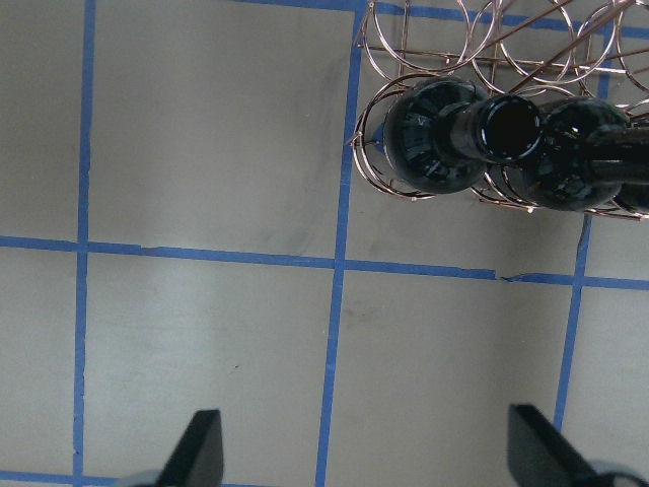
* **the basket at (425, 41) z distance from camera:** 17.1 inches
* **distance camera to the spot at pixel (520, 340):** 18.6 inches
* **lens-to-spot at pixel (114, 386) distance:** 18.3 inches
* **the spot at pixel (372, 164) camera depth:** 17.4 inches
